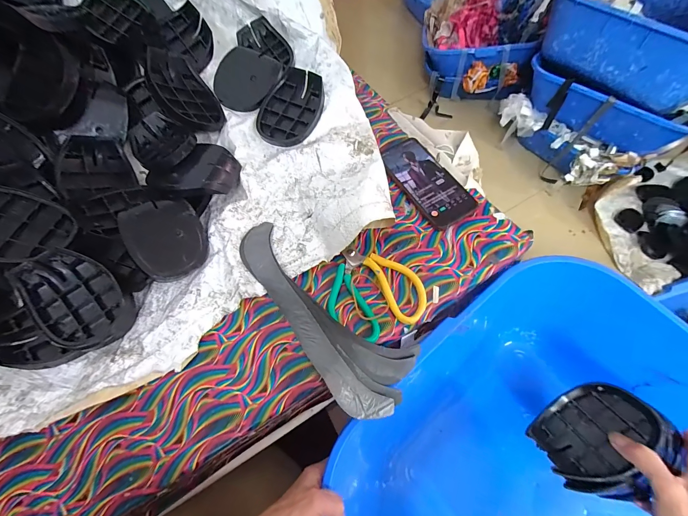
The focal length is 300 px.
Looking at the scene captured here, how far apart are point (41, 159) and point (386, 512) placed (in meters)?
0.699

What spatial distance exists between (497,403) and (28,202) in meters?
0.752

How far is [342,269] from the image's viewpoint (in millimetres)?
405

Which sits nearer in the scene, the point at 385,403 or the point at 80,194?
the point at 385,403

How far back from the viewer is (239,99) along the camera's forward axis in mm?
505

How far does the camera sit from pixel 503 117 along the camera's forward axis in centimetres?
127.3

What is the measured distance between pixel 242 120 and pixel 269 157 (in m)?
0.088

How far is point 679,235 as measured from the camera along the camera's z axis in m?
1.121

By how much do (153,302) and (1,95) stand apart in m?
0.379

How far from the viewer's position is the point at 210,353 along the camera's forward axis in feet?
1.222

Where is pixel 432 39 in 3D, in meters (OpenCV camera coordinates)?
(0.445, -1.092, 1.518)

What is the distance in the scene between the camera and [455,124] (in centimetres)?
152.6

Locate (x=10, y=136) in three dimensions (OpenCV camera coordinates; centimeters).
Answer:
(-42.4, -15.4, 38.5)

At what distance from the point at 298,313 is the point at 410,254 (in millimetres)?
171

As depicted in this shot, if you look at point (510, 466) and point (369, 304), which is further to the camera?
point (510, 466)

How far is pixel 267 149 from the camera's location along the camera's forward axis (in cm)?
49.0

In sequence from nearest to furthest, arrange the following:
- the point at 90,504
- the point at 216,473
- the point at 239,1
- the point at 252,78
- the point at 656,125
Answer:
1. the point at 90,504
2. the point at 216,473
3. the point at 252,78
4. the point at 239,1
5. the point at 656,125

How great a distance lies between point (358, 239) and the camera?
0.432m

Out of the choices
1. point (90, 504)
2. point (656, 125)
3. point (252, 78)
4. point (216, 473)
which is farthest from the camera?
point (656, 125)

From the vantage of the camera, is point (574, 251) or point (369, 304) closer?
point (369, 304)

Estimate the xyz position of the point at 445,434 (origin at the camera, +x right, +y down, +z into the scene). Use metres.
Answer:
(0.172, 0.301, 0.515)

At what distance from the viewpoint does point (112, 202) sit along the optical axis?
417 mm

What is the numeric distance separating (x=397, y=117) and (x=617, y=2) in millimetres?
1127
